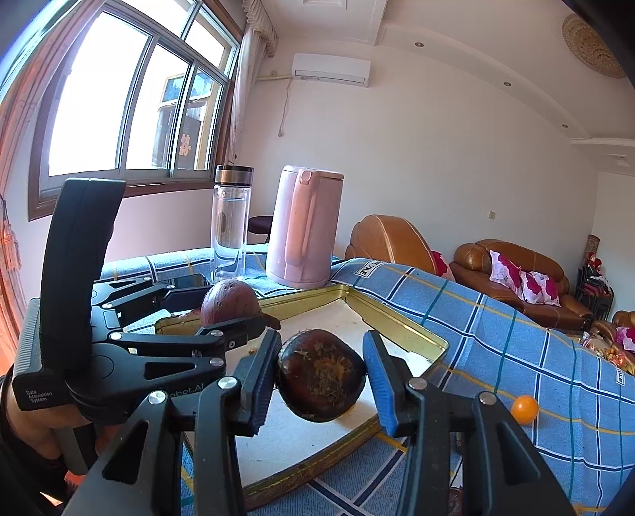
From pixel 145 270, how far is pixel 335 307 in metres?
0.350

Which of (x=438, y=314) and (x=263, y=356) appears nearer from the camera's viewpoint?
(x=263, y=356)

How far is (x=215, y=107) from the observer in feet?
5.512

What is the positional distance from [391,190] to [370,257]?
115.5cm

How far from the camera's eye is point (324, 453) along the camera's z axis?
123mm

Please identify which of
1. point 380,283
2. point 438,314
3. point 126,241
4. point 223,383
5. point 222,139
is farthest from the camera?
point 222,139

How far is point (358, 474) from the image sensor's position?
0.469 ft

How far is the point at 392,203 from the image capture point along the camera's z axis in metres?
2.376

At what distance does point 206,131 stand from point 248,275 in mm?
2019

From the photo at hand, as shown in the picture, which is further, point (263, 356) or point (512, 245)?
point (512, 245)

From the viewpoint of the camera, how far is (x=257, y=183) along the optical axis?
7.900 ft

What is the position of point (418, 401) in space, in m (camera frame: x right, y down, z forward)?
(0.032, 0.041, 0.066)

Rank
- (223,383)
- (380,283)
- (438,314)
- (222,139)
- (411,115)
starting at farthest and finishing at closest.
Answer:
(411,115)
(222,139)
(380,283)
(438,314)
(223,383)

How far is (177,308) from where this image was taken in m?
0.168

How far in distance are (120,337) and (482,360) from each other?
0.404m

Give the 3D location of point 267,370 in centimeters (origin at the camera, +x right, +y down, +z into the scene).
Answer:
(-2.0, 3.7, 8.7)

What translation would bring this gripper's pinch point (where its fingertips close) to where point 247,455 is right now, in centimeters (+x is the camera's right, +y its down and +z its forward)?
(-5.7, 10.3, 1.3)

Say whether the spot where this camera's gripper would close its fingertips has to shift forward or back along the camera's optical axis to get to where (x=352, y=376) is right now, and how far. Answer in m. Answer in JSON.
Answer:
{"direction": "back", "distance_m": 0.031}

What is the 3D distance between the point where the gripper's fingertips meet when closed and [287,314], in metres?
0.208

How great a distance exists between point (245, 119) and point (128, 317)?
2.706 metres

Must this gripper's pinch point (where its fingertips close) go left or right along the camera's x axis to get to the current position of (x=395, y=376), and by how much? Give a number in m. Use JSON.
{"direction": "right", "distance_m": 0.026}

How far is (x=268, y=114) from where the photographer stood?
2.133m

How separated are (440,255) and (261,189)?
6.223 ft

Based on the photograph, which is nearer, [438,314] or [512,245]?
[438,314]

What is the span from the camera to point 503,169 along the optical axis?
6.814 feet

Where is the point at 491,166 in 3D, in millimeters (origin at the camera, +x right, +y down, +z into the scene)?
(1961, -1222, 2096)

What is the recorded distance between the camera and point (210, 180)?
1.950 metres
